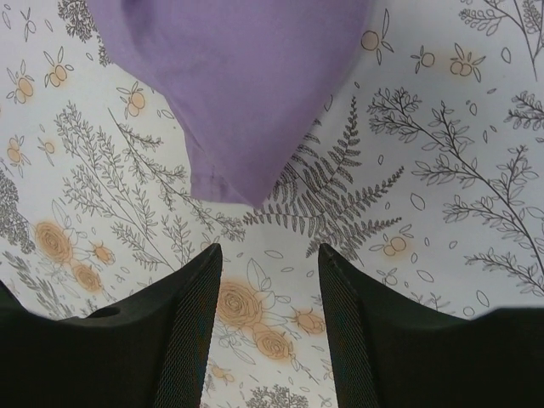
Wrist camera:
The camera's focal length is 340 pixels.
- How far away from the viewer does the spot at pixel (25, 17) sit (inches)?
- 8.3 inches.
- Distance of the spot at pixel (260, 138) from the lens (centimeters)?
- 18.5 centimeters.
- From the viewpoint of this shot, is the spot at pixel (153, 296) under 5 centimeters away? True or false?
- False.
